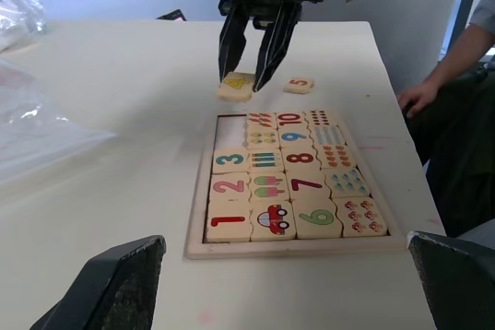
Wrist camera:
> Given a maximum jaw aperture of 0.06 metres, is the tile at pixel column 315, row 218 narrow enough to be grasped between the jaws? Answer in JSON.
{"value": true}
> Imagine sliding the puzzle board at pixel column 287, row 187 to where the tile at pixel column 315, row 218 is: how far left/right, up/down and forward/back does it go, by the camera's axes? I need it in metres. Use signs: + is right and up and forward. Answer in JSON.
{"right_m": 0.016, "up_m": -0.021, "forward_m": -0.026}
